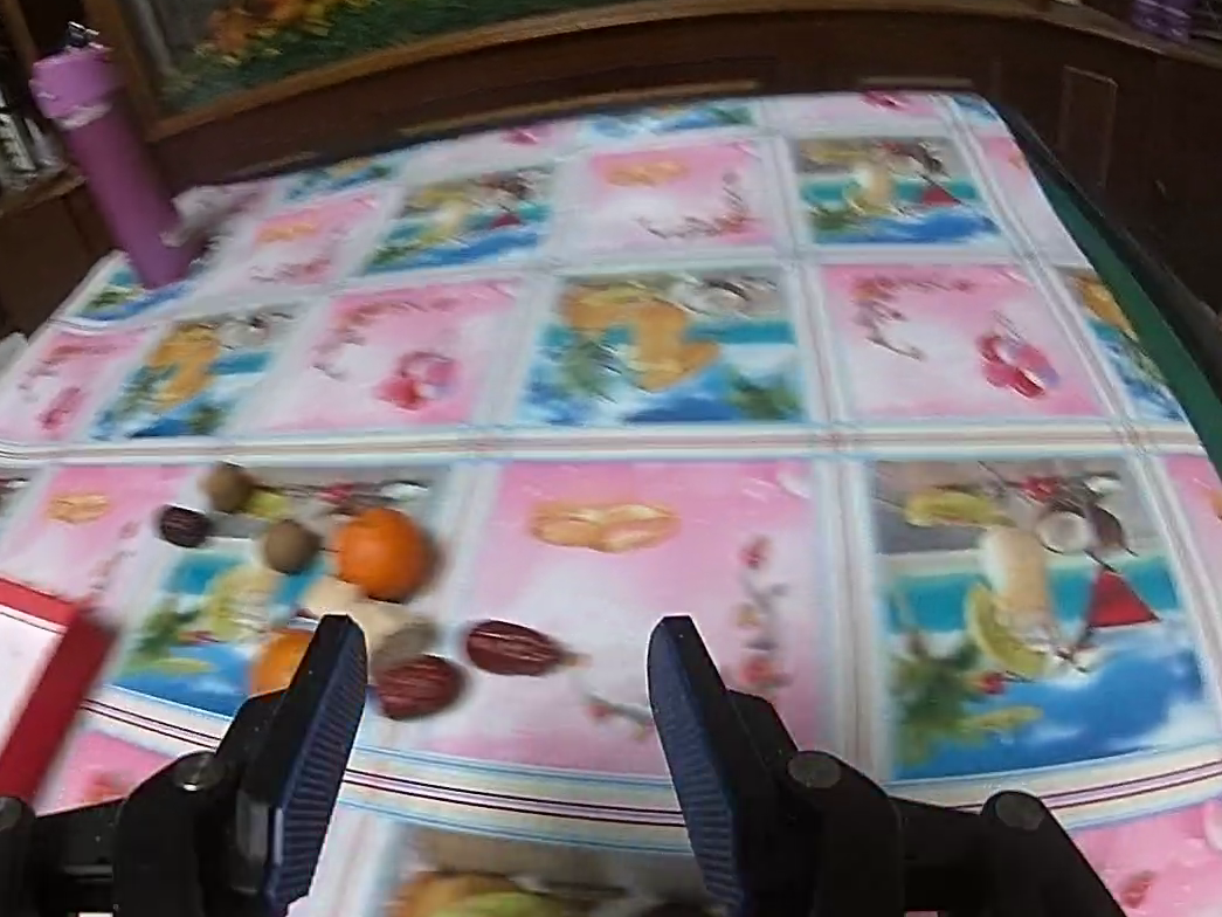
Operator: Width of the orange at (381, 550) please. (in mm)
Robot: Close to 34 mm.
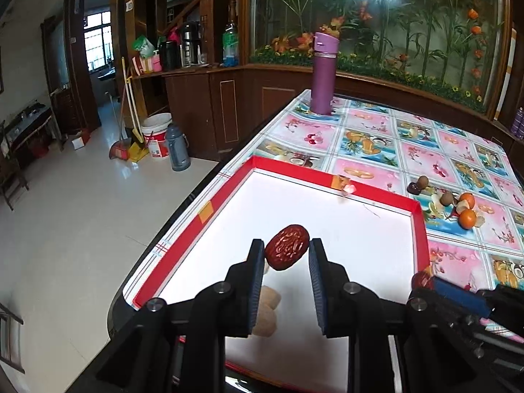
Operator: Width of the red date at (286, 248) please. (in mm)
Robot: Close to 18 mm.
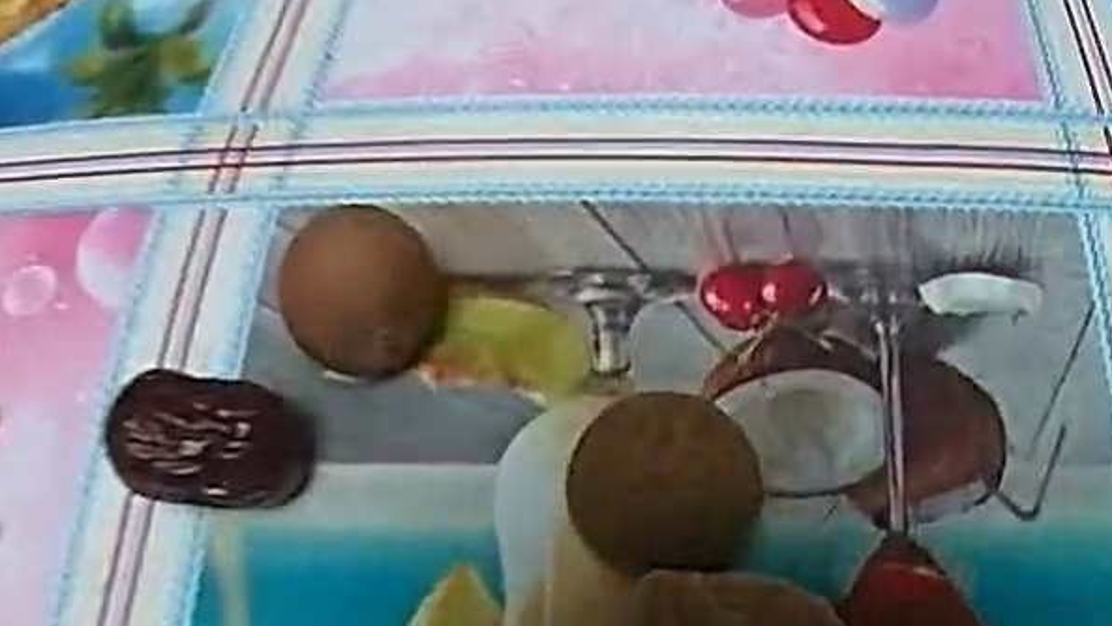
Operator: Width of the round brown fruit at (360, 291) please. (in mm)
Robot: Close to 23 mm.
